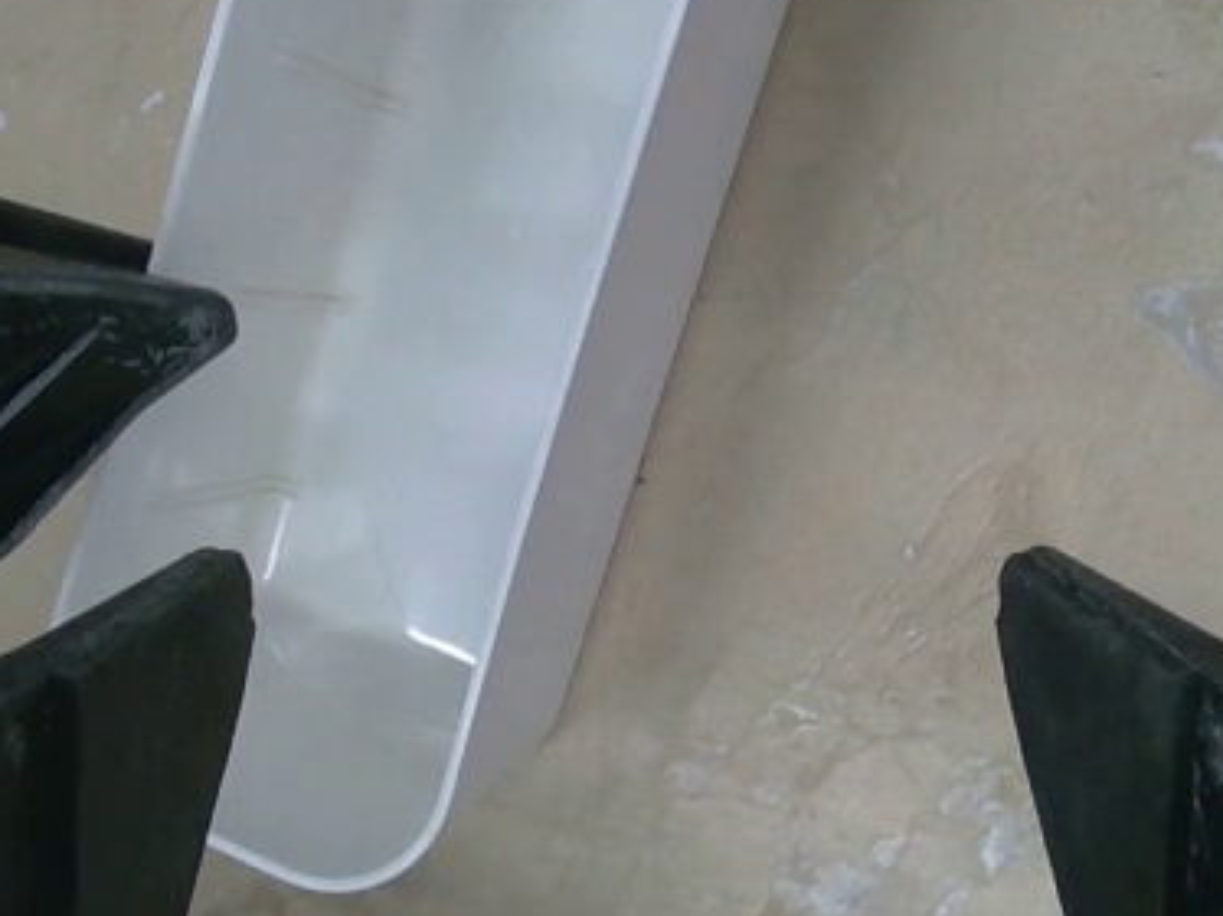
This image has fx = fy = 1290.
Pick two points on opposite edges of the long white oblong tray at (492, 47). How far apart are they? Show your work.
Real size ≈ 11.7 cm
Edges: (189, 128), (690, 290)
Apparent size = sqrt((690 - 189)^2 + (290 - 128)^2) = 527 px
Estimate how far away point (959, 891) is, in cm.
31.5
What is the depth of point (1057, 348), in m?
0.302
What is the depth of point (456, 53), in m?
0.340
